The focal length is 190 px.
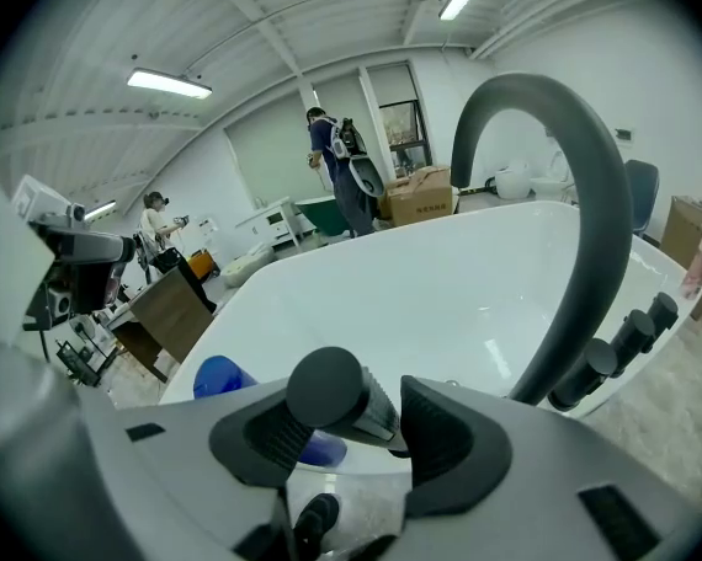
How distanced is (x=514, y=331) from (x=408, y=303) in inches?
19.44

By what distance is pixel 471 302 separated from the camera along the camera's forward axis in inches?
29.38

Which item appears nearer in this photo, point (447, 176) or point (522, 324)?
point (522, 324)

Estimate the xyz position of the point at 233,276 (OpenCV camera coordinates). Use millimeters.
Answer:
(-1780, -79, 2562)

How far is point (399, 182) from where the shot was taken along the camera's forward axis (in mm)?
2495

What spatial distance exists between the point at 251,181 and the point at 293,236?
143.5 cm

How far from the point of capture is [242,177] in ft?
9.906

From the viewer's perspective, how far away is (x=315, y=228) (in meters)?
3.389

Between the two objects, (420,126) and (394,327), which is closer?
(394,327)

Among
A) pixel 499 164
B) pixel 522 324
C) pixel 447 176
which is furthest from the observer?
pixel 499 164

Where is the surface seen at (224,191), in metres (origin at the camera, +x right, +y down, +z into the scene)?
(-2.489, -1.776, 3.101)

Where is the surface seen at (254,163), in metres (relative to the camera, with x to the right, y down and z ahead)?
(-1.807, -2.201, 2.951)

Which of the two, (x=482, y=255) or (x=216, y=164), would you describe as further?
(x=216, y=164)

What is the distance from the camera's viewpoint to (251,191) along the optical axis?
3223 mm

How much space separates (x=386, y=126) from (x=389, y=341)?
354.0 centimetres

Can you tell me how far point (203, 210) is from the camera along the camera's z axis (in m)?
3.251

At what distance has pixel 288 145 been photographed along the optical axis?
9.221 ft

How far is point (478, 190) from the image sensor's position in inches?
112.77

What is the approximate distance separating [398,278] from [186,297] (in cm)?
148.2

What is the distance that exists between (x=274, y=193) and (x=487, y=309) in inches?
147.32

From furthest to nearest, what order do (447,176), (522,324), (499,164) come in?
(499,164), (447,176), (522,324)

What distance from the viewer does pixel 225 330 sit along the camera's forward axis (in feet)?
1.849

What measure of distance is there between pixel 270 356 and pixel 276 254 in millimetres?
3012
